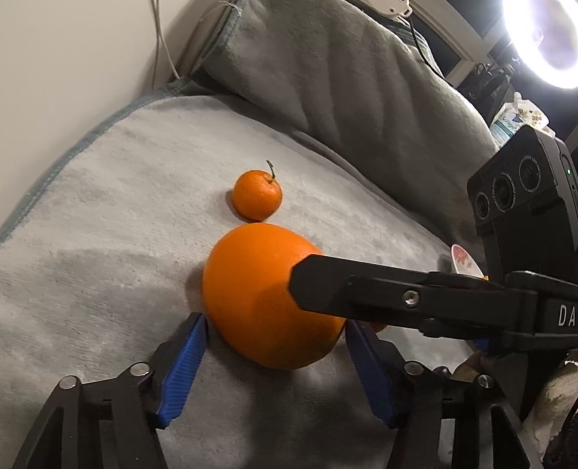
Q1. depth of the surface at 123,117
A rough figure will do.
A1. approx. 181 mm

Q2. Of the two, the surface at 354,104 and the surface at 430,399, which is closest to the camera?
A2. the surface at 430,399

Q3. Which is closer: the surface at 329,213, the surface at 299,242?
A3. the surface at 299,242

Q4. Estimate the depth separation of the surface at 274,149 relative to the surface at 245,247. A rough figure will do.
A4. approx. 166 mm

